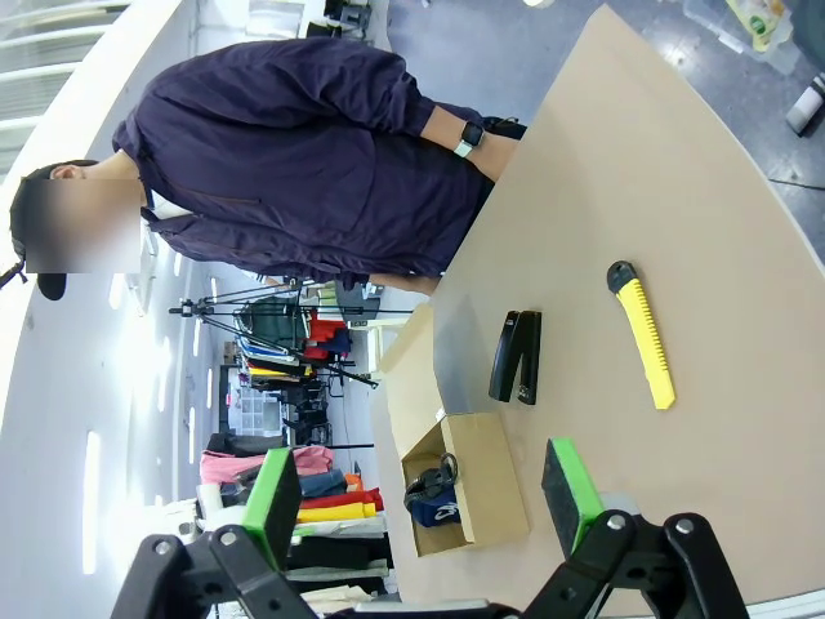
Q1. Tell me if the stapler is wider than 100 millimeters.
A1. No.

